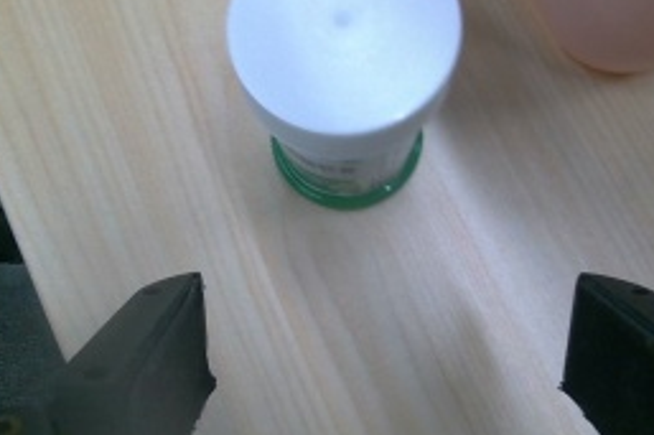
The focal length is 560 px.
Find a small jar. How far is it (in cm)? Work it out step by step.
Pixel: (344, 36)
Edges: (245, 89), (446, 89)
Span in the image = 446 - 245 = 201 px
True span: about 3.3 cm
Depth = focal length * true span / span in the image = 560 * 3.3 / 201 = 9.2 cm
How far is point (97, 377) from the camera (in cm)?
6.9
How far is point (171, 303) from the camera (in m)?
0.088
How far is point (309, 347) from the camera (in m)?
0.141
